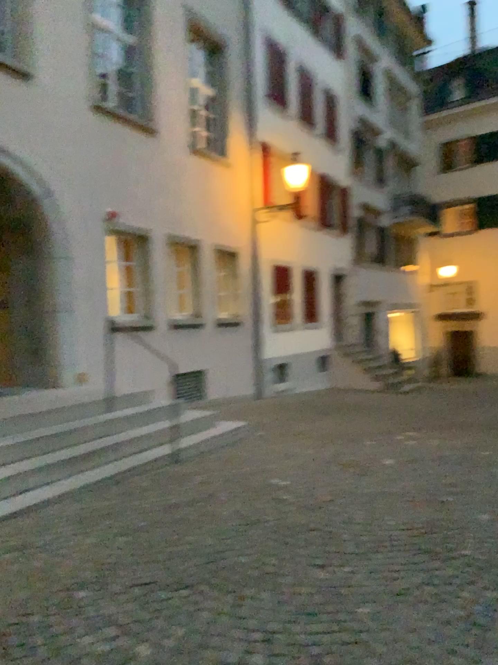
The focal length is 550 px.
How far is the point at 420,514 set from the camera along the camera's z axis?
13.9 ft

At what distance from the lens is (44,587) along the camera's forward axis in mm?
2932

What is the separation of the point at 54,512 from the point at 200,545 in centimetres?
121

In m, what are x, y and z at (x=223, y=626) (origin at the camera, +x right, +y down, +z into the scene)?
(-0.12, 1.42, 2.62)

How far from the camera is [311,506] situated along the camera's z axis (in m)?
4.40

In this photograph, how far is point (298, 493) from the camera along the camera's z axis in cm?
472

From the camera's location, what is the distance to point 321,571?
10.6ft

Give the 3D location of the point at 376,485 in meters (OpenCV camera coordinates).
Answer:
(1.14, 1.43, 4.94)

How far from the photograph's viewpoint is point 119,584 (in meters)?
2.99

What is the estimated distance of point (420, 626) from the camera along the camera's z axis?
105 inches

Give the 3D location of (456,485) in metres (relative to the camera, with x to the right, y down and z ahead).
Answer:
(1.85, 1.42, 4.91)

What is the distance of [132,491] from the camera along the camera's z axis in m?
4.59

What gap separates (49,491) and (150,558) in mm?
1449

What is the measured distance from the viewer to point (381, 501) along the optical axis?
4523 mm
